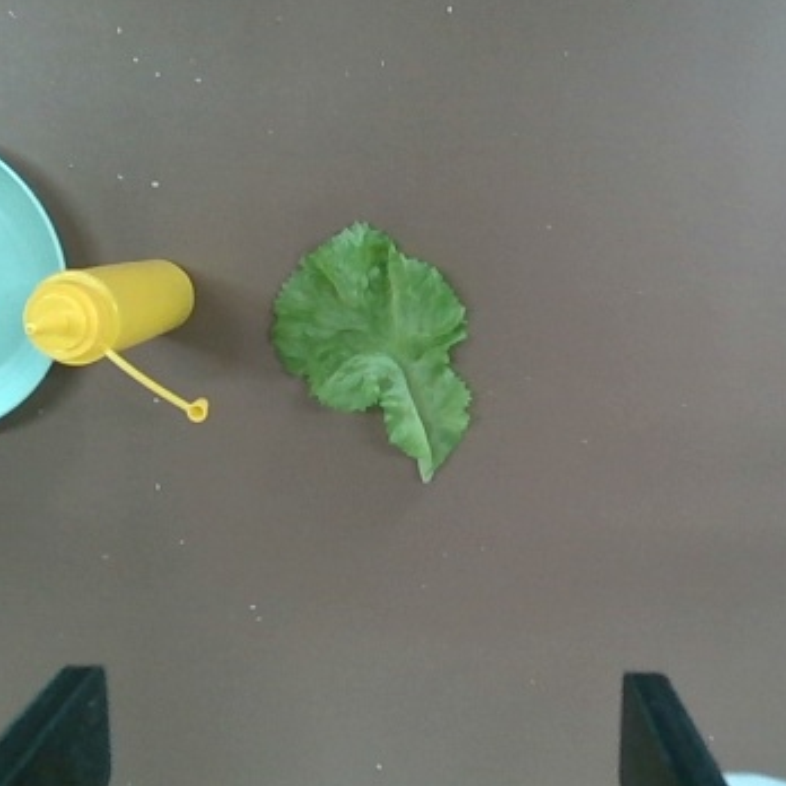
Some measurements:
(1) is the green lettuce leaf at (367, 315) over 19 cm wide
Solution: no
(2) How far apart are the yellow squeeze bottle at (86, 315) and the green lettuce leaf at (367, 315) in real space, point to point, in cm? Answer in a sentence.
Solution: The direct distance between the yellow squeeze bottle at (86, 315) and the green lettuce leaf at (367, 315) works out to 18.8 cm.
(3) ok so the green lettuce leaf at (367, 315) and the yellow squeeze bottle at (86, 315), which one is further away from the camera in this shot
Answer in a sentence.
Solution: From the camera's viewpoint, the farther of the green lettuce leaf at (367, 315) and the yellow squeeze bottle at (86, 315) is the green lettuce leaf.
